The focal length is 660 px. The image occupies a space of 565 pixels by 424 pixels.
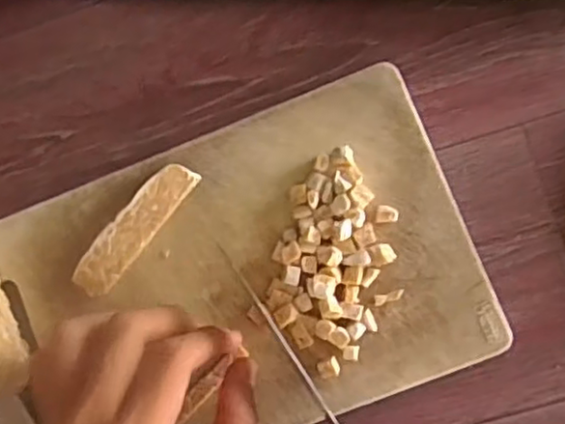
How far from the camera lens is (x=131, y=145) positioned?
0.338 meters

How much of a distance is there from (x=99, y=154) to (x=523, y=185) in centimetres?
21.2

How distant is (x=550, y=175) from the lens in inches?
12.95

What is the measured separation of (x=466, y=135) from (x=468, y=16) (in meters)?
0.060

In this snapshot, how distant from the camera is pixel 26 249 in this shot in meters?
0.324

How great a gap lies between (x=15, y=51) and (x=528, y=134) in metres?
0.268

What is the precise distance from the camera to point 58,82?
34.6cm

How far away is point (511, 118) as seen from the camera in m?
0.333

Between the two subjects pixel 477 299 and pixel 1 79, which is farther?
pixel 1 79

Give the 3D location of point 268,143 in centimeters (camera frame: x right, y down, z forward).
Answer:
(-0.8, -3.3, 32.6)

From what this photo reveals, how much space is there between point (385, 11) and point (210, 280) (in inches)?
6.31

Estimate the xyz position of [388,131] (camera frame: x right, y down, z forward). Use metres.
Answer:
(0.050, -0.038, 0.324)

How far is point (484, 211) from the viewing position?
1.075 ft

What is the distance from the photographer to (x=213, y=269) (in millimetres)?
319

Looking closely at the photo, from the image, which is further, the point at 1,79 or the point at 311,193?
the point at 1,79

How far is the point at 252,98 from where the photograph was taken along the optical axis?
33.9 cm

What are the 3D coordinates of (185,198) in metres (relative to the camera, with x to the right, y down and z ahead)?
(-0.048, -0.007, 0.322)

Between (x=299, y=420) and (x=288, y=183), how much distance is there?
0.114 meters

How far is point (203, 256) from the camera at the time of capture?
32.0 centimetres

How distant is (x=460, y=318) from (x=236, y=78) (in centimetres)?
16.1
